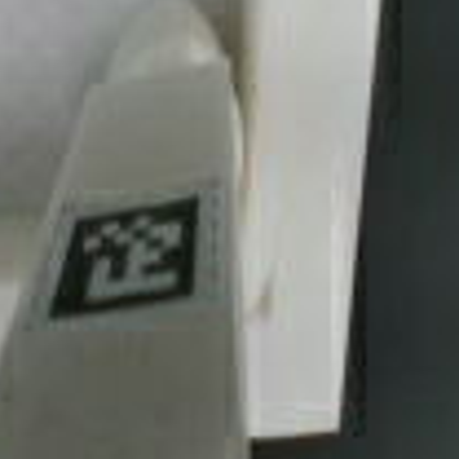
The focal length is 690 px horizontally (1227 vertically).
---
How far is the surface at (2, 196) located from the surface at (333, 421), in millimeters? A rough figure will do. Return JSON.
{"value_mm": 99}
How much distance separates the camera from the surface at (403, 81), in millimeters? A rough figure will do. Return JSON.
{"value_mm": 204}
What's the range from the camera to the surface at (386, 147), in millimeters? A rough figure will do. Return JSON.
{"value_mm": 207}
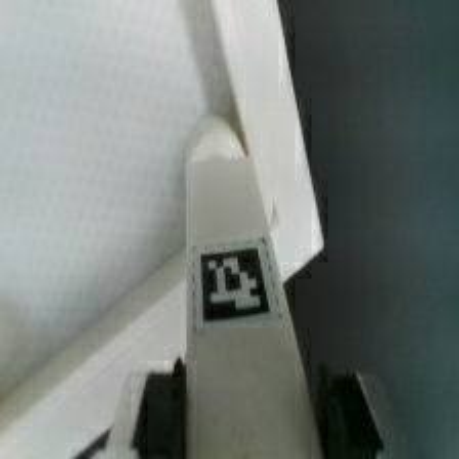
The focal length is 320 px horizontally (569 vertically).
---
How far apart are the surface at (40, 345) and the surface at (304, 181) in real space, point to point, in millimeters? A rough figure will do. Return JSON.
{"value_mm": 171}
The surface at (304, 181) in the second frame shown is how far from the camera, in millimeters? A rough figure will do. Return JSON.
{"value_mm": 177}
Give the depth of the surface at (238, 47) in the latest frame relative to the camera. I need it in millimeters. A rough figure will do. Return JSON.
{"value_mm": 157}
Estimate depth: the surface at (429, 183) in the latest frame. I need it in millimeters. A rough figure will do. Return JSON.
{"value_mm": 220}
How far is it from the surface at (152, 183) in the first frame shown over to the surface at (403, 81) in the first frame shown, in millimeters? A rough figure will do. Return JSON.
{"value_mm": 104}
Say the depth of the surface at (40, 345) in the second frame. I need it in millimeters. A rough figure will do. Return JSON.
{"value_mm": 203}
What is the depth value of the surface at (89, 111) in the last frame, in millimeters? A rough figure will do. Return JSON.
{"value_mm": 179}
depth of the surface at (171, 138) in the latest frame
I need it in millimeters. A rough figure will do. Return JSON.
{"value_mm": 188}
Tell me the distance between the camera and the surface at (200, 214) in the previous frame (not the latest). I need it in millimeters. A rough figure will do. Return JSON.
{"value_mm": 113}
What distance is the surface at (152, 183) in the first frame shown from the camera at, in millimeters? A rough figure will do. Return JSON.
{"value_mm": 122}
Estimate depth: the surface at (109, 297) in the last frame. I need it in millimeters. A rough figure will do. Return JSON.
{"value_mm": 203}
